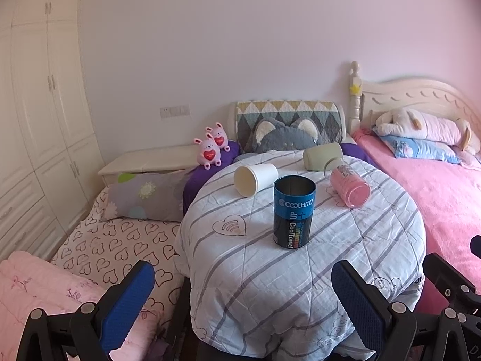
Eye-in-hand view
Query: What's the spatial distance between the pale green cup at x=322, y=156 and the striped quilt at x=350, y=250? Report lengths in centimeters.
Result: 30.6cm
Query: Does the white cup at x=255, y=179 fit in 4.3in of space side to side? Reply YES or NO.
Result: YES
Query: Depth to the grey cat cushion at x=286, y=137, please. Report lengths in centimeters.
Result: 113.1cm
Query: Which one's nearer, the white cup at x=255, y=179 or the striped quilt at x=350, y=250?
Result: The striped quilt
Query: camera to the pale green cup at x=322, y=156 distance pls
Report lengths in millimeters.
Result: 551mm
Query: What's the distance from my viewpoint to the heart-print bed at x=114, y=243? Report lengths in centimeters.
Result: 101.9cm
